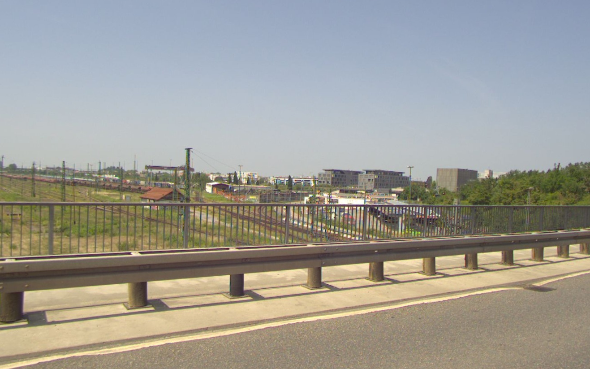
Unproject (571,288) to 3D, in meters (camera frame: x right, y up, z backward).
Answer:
(4.67, -1.69, -7.87)

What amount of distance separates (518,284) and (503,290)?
827 mm

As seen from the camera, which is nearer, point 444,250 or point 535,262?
point 444,250

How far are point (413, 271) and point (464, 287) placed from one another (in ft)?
2.91

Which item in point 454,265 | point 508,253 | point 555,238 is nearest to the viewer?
point 454,265

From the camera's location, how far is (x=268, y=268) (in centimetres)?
584

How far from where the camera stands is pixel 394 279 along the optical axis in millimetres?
7306

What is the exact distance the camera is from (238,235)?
253 feet

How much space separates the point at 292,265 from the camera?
608 centimetres

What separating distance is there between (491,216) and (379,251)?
9346 millimetres

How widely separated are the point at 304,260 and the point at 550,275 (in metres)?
5.47

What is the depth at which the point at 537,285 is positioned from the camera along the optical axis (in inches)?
323

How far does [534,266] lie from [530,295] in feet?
8.88

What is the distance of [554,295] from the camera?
7.28 m

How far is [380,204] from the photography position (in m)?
11.4

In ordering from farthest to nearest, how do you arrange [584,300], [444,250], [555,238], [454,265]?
1. [555,238]
2. [454,265]
3. [444,250]
4. [584,300]

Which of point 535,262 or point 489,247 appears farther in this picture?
point 535,262

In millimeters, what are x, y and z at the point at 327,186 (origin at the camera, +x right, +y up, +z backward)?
(4345, -317, -61866)

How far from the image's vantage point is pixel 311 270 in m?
6.53

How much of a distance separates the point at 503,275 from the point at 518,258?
2.12 meters

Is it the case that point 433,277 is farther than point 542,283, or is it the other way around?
point 542,283

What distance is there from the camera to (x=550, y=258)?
34.6ft

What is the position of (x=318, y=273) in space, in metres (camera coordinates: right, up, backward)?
(0.36, -1.38, -7.15)
